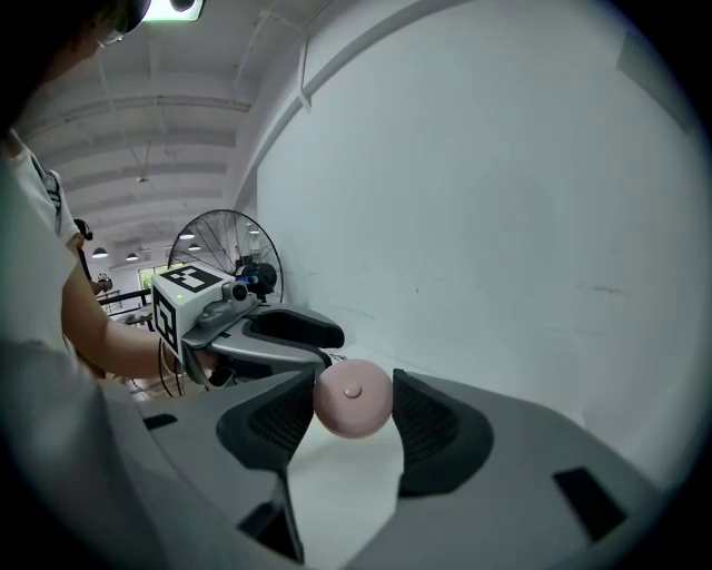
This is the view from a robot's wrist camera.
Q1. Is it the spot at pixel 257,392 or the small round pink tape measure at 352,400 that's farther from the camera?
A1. the small round pink tape measure at 352,400

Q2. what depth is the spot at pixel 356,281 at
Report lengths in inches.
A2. 24.5 in

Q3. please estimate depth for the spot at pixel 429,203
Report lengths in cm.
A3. 38.6 cm

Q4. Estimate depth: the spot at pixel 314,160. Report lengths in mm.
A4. 684 mm

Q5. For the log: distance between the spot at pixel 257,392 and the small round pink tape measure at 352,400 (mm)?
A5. 56 mm

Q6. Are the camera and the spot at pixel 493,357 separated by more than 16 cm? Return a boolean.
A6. true

